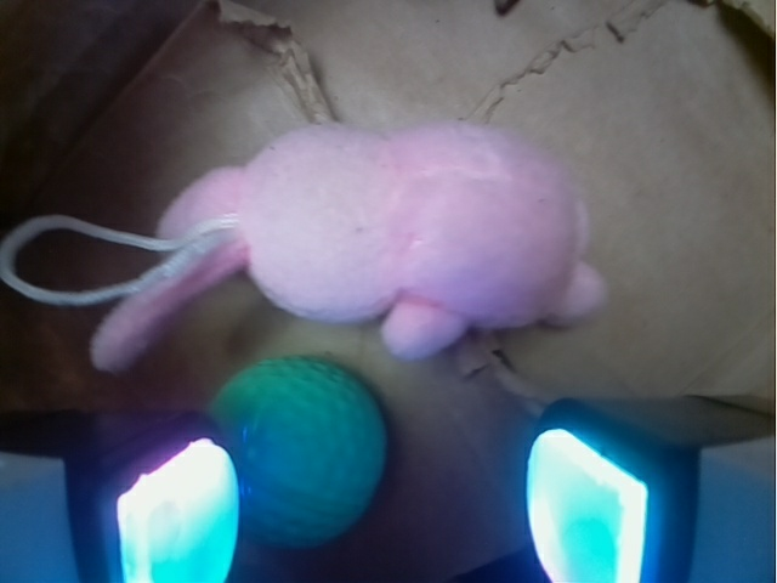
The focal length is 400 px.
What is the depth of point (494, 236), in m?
0.064
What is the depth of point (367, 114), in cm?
10.4
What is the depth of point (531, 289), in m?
0.069
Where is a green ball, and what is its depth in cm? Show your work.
Pixel: (300, 422)
Opposite edges: (282, 359), (329, 539)
Size in pixels = sqrt((329 - 282)^2 + (539 - 359)^2) = 186 px
True size: about 3.7 cm
Depth = focal length * true size / size in pixels = 400 * 3.7 / 186 = 8.0 cm
